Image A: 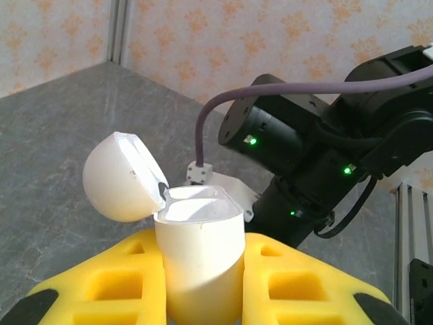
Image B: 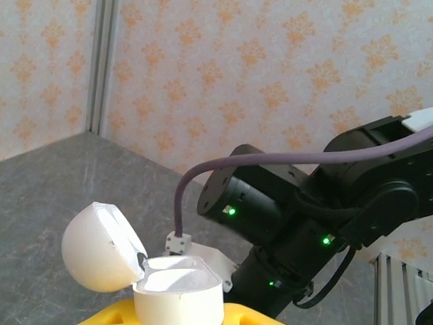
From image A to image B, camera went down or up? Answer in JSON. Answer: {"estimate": "up"}
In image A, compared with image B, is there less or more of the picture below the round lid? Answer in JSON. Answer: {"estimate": "more"}
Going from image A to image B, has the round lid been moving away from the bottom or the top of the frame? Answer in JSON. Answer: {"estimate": "the top"}
